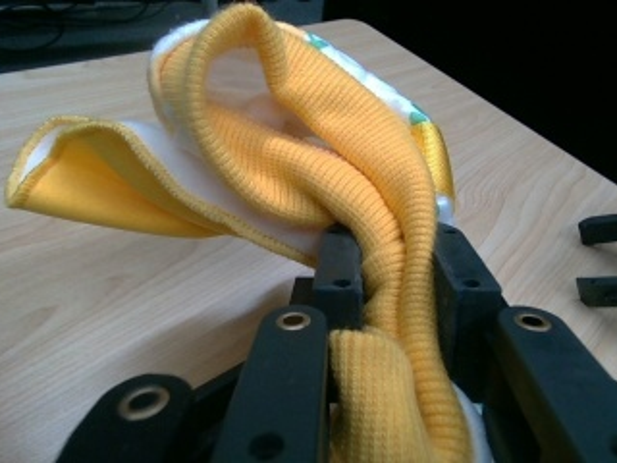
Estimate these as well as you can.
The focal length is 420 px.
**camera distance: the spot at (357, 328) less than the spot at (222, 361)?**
yep

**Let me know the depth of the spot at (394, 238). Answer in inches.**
3.8

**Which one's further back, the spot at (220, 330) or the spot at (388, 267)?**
spot at (220, 330)

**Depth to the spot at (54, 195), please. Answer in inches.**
4.3

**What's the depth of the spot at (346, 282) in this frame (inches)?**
3.2

